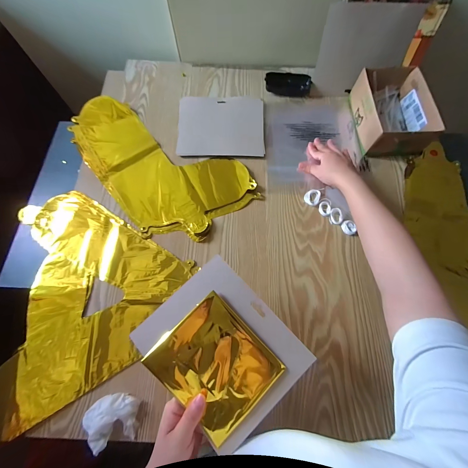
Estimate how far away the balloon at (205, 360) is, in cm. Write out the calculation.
Edge pixels: (164, 333), (244, 419)
True size ≈ 15.4 cm
Size in the image = sqrt((244 - 164)^2 + (419 - 333)^2) = 117 px
Focal length ≈ 230 px
Distance = focal length * true size / size in the image = 230 * 15.4 / 117 = 30.3 cm
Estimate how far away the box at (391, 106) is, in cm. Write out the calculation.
Edge pixels: (352, 118), (442, 118)
True size ≈ 19.7 cm
Size in the image = 442 - 352 = 90 px
Distance = focal length * true size / size in the image = 230 * 19.7 / 90 = 50.3 cm
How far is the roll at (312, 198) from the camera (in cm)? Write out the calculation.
Edge pixels: (303, 197), (321, 197)
True size ≈ 3.6 cm
Size in the image = 321 - 303 = 18 px
Distance = focal length * true size / size in the image = 230 * 3.6 / 18 = 46.0 cm
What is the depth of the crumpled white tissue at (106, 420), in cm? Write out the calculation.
Edge pixels: (98, 399), (97, 455)
True size ≈ 8.1 cm
Size in the image = sqrt((98 - 97)^2 + (455 - 399)^2) = 56 px
Distance = focal length * true size / size in the image = 230 * 8.1 / 56 = 33.3 cm
